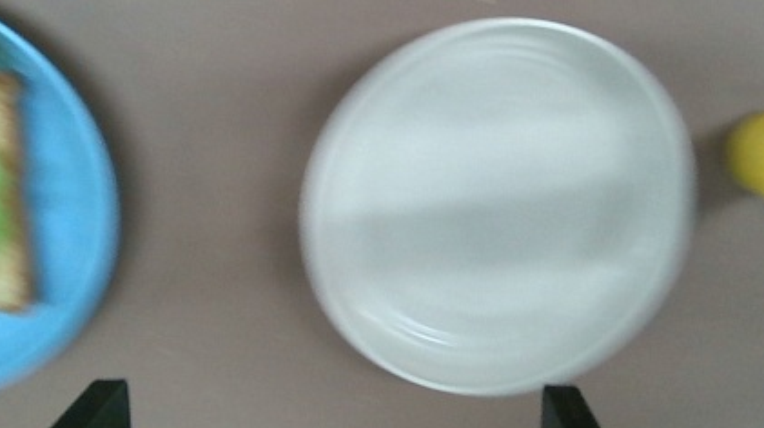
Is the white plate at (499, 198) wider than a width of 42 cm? no
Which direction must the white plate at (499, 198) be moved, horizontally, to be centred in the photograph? left
